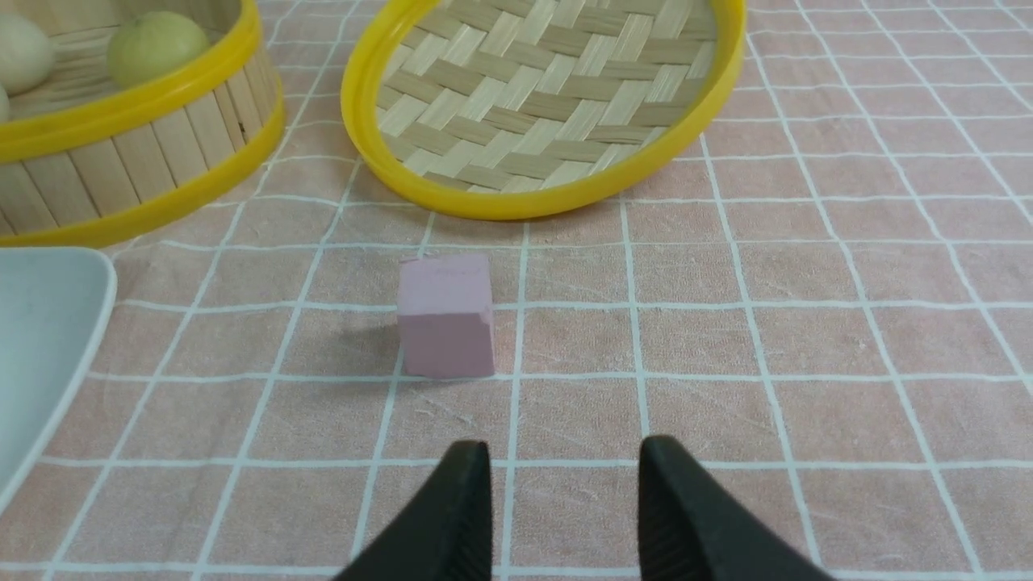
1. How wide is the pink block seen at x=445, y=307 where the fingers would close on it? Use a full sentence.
Edge to edge, the pink block seen at x=445, y=307 spans 0.034 meters.
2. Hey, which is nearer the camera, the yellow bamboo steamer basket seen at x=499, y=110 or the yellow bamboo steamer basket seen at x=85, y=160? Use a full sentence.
The yellow bamboo steamer basket seen at x=499, y=110 and the yellow bamboo steamer basket seen at x=85, y=160 differ in depth, and the closer of them is the yellow bamboo steamer basket seen at x=85, y=160.
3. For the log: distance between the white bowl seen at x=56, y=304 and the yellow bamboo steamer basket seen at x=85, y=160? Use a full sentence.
Measured point to point, the white bowl seen at x=56, y=304 and the yellow bamboo steamer basket seen at x=85, y=160 are 0.072 meters apart.
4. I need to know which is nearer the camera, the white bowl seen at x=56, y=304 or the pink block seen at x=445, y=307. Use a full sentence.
Of the white bowl seen at x=56, y=304 and the pink block seen at x=445, y=307, the one in front from the camera's view is the pink block.
